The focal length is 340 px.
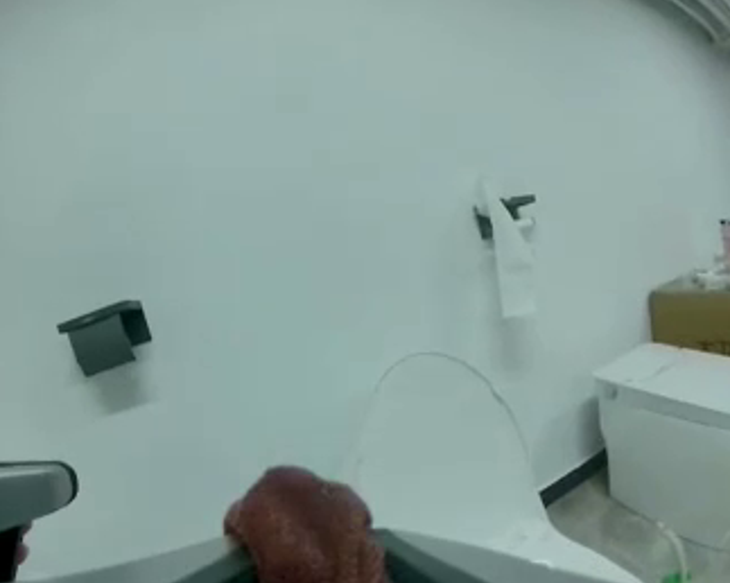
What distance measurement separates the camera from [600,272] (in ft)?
4.081

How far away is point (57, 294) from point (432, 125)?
113.9 centimetres

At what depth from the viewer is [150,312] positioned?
733mm

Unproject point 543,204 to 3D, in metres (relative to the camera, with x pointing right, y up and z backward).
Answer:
(0.622, 0.317, -1.158)

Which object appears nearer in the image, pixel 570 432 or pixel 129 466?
pixel 129 466

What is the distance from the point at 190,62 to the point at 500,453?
1217 mm

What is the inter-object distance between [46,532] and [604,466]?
6.733 ft

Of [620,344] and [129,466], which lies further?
[620,344]

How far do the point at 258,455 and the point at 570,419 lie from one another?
1135 mm

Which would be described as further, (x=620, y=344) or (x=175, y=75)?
(x=620, y=344)

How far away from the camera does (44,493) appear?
4.49 inches

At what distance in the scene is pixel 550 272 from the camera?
3.762ft

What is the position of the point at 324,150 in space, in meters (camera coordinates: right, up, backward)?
(-0.103, 0.383, -0.910)

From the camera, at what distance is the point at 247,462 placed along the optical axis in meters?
0.776

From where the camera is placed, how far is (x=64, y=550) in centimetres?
56.3

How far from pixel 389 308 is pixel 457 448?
0.440m

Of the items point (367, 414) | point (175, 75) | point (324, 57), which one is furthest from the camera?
point (324, 57)

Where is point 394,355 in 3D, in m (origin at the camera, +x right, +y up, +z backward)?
(0.083, -0.176, -0.932)

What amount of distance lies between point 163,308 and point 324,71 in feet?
2.594

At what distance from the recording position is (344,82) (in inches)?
37.32

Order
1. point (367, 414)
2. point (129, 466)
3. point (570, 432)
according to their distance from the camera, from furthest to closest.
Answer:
point (570, 432) → point (129, 466) → point (367, 414)

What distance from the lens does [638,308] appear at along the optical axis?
1331 mm

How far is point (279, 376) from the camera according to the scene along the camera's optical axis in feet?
2.705
